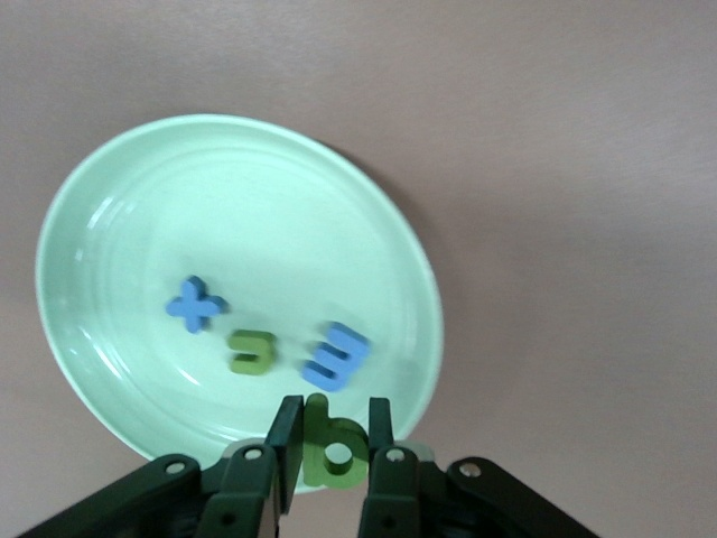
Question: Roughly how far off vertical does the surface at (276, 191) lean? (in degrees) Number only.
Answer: 88

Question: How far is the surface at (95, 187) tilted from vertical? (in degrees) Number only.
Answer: 31

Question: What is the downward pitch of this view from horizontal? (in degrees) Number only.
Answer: 70

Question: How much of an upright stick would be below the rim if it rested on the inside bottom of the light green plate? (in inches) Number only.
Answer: 1.0

